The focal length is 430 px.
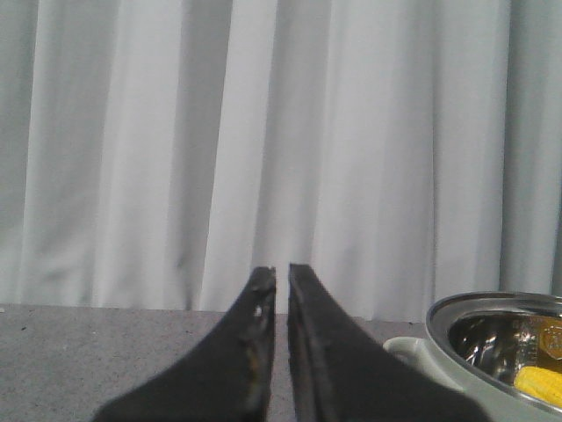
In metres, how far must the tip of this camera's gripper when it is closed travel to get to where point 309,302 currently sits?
0.029

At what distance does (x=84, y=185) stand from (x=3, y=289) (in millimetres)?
209

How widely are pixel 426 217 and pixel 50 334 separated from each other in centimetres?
57.2

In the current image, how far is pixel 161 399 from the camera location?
5.5 centimetres

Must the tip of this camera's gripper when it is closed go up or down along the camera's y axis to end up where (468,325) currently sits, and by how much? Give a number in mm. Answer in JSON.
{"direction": "down", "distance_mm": 87}

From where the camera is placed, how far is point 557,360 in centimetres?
40.8

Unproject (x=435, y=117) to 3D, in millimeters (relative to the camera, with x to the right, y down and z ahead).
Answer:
(247, -121, 695)

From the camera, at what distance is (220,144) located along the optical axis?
0.658m

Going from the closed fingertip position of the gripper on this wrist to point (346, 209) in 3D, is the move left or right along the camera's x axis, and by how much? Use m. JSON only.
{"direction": "right", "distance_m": 0.103}

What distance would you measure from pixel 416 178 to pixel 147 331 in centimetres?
46.0

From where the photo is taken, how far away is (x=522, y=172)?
2.362ft

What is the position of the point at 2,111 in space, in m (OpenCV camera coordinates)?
(-0.421, -0.124, 0.658)

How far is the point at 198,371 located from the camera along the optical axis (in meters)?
0.064

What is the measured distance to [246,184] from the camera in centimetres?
66.6

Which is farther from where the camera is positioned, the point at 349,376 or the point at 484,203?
the point at 484,203

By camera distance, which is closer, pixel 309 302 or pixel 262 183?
pixel 309 302

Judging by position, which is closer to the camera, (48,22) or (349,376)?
(349,376)

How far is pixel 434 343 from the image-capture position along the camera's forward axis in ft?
1.024

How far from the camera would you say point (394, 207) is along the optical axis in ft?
2.217

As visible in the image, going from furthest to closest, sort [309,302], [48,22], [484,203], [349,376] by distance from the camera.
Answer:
[484,203] → [48,22] → [309,302] → [349,376]

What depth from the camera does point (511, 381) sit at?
15.41 inches

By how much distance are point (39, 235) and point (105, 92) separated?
0.792 ft

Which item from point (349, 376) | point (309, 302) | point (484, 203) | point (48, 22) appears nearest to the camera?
point (349, 376)

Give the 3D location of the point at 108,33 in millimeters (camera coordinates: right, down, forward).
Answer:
(-263, -242, 663)

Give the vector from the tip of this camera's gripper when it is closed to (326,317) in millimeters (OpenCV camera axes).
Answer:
(9, -9, -32)

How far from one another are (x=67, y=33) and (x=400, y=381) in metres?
0.719

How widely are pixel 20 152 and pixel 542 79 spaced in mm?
825
